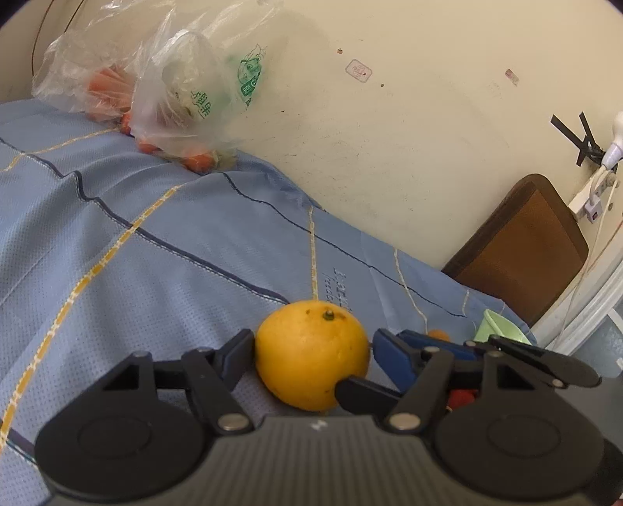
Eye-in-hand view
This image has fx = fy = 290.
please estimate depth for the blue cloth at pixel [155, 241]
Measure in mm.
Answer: Approximately 178 mm.
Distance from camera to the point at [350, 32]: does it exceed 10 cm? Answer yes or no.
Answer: yes
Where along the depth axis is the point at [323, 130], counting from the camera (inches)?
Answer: Its depth is about 15.0 in.
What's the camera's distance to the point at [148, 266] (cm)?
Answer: It's 16.0 cm away.
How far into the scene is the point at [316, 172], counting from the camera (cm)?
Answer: About 41.7 cm from the camera.
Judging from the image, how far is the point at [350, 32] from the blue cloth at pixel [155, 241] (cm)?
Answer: About 36.2 cm, straight-line.
